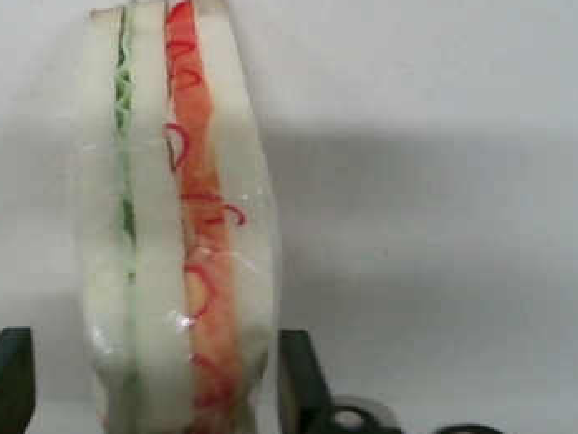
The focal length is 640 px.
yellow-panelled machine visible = N
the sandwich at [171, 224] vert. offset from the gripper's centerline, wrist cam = up by 3.6 cm
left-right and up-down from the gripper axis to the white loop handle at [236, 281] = not in this picture
